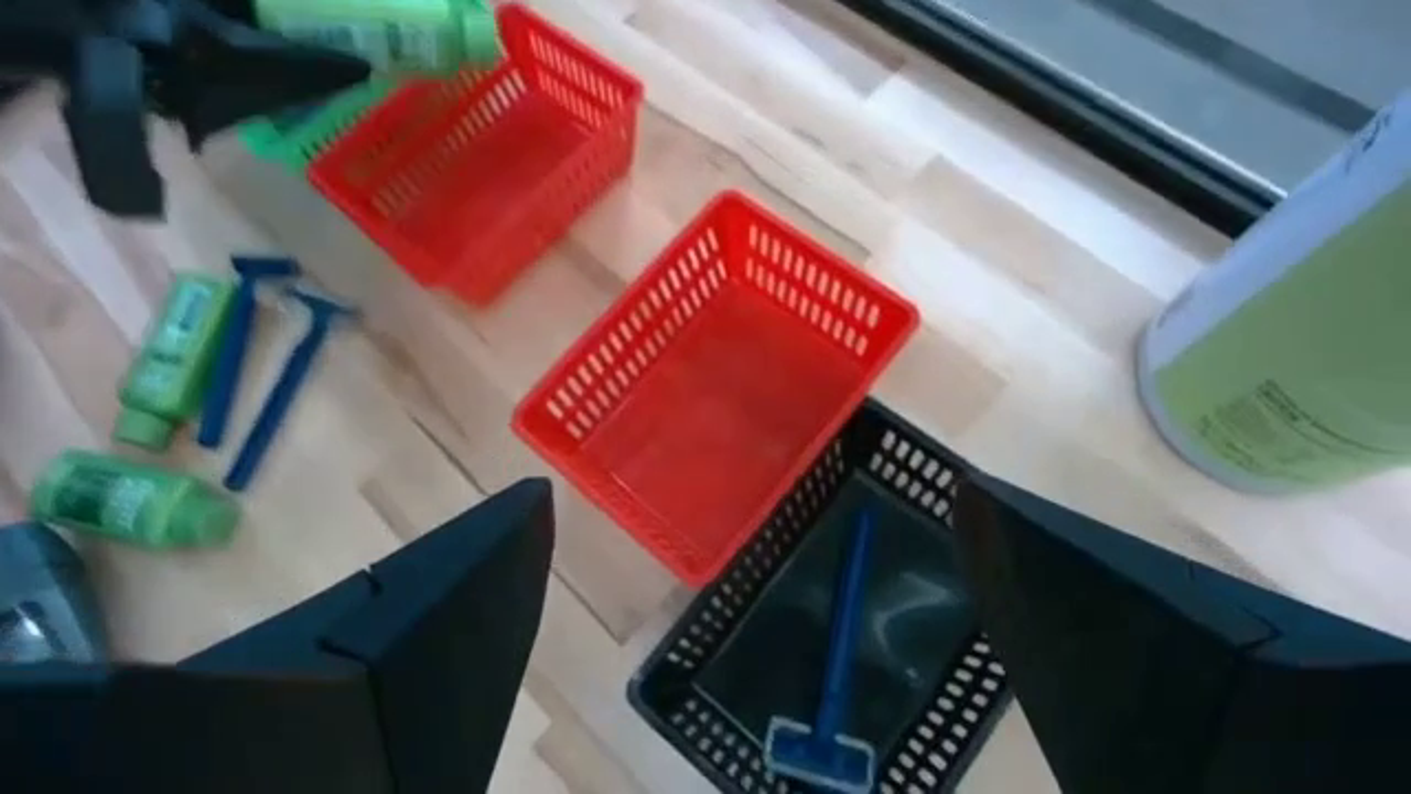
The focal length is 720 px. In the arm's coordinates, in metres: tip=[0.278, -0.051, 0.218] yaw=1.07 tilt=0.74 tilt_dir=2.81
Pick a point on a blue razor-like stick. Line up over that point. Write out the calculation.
Blue razor-like stick: pixel (834, 660)
Spot straight below the gripper: (804, 620)
Error right in the image: about 0.012 m
Error up in the image: about -0.017 m
Image right, in the arm's axes = (cos(yaw), sin(yaw)) = (cos(1.07), sin(1.07)) = (0.480, 0.877)
Image up, in the arm's axes = (-sin(yaw), cos(yaw)) = (-0.877, 0.480)
Move = error right * image right + error up * image up = 0.012 * (0.480, 0.877) + (-0.017) * (-0.877, 0.480) = (0.021, 0.002) m
New position = tip + move = (0.278, -0.051) + (0.021, 0.002) = (0.299, -0.049) m
Length of the move = sqrt(0.021^2 + 0.002^2) = 0.021 m
Lined up already (within 0.02 m)? 0.021 >= 0.02, so no
